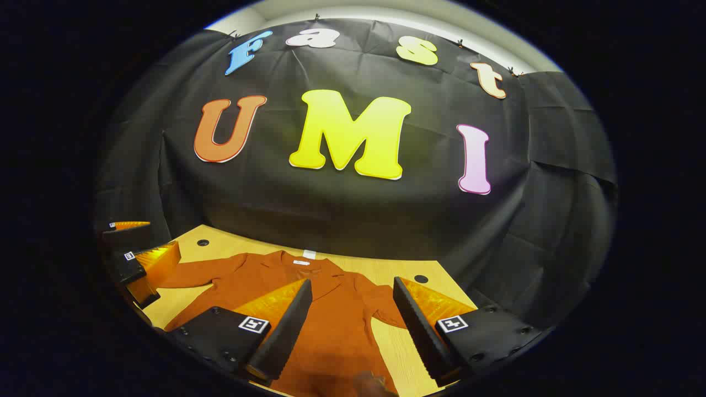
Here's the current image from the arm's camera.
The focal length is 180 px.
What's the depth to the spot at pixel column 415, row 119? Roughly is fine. 20 inches
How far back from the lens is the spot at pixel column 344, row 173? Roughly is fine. 21 inches
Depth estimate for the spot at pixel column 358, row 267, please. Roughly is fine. 23 inches
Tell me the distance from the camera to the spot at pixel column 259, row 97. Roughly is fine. 18 inches
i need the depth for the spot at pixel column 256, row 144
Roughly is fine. 19 inches
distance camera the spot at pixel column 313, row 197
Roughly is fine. 21 inches
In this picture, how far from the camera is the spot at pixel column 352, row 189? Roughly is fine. 21 inches
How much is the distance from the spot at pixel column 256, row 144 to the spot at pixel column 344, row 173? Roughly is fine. 12 inches
